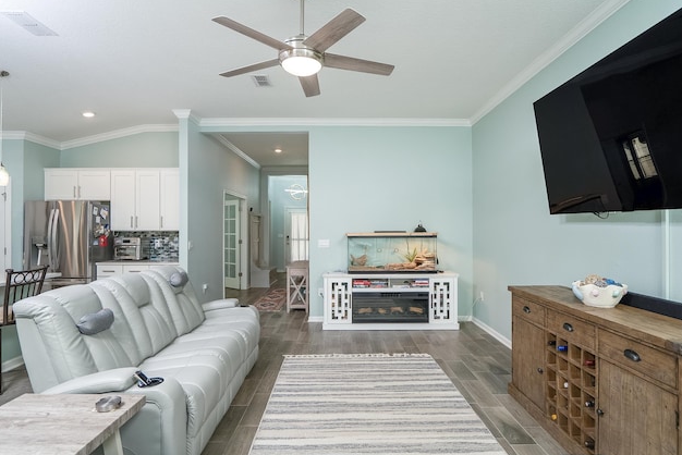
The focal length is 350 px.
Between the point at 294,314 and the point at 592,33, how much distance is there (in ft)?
15.8

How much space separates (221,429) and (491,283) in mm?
3422

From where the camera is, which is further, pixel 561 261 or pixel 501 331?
pixel 501 331

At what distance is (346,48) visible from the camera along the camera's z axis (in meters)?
2.98

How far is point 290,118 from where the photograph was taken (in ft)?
16.1

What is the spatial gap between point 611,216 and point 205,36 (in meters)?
3.35

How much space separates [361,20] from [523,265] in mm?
2944

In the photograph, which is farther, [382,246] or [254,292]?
[254,292]

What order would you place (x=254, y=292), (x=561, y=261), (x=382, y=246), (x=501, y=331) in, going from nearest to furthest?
(x=561, y=261), (x=501, y=331), (x=382, y=246), (x=254, y=292)

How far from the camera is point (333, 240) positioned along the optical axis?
5.02 metres

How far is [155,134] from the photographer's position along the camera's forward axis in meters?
5.43

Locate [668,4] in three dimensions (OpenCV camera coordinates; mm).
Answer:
(1920, -1307, 2041)

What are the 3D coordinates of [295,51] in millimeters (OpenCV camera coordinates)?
(-268, -1039, 2055)

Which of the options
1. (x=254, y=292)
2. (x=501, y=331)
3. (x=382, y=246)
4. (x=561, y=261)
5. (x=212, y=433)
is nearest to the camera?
(x=212, y=433)

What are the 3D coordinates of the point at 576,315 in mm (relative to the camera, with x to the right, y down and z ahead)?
(1359, 505, 2015)

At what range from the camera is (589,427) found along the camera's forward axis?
77.1 inches

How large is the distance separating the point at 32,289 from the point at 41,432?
3.08m

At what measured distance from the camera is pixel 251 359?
321 cm

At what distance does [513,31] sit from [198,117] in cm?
390

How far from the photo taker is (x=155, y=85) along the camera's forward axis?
12.2 ft

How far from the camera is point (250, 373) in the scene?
3.23 meters

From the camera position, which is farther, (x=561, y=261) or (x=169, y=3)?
(x=561, y=261)

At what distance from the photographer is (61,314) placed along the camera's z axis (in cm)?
192
